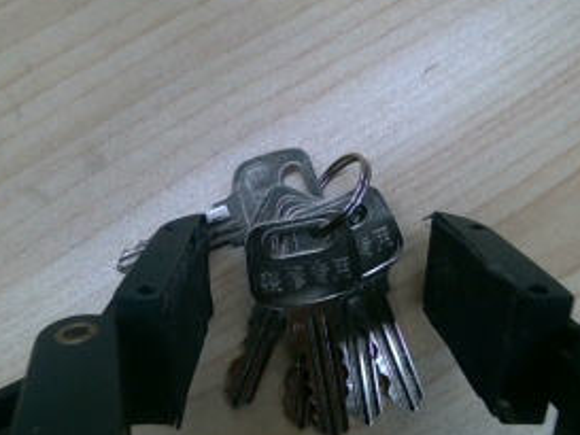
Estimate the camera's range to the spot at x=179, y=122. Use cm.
11.4 cm
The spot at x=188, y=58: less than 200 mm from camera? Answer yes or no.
yes
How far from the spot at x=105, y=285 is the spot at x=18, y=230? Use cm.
2.6 cm
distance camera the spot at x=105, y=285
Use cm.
11.0 cm
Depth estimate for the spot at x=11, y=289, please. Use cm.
10.9 cm
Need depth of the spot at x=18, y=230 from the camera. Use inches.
4.4 in
